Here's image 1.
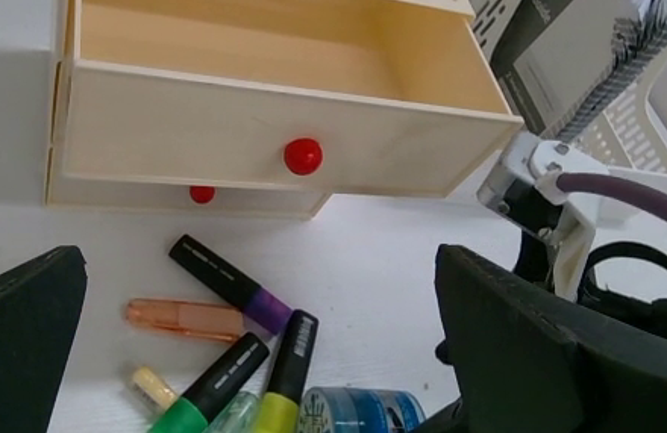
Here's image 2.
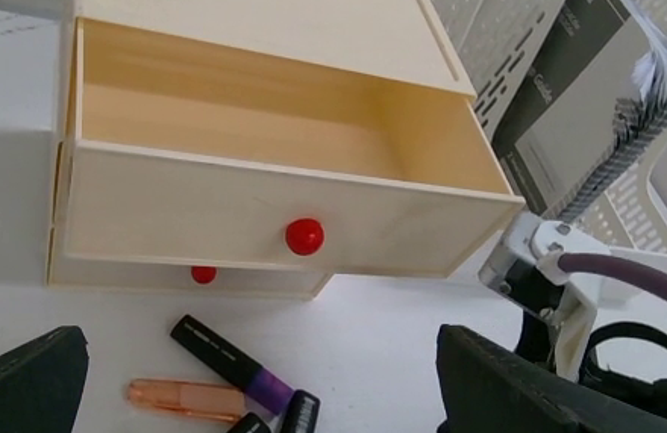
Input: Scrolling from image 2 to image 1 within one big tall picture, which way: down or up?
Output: down
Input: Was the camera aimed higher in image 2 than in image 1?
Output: yes
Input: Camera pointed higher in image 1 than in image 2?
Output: no
